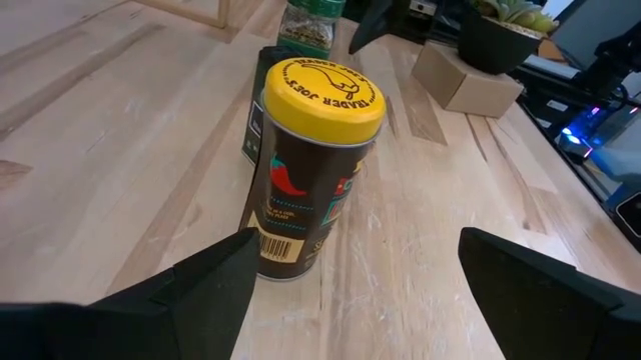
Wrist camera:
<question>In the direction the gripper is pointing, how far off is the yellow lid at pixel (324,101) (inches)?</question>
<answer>0.9 inches</answer>
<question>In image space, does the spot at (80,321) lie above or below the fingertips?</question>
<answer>below</answer>
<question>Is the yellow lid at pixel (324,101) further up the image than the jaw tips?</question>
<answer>yes</answer>
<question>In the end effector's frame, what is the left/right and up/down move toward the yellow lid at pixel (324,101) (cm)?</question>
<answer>left by 1.0 centimeters / up by 4.3 centimeters</answer>
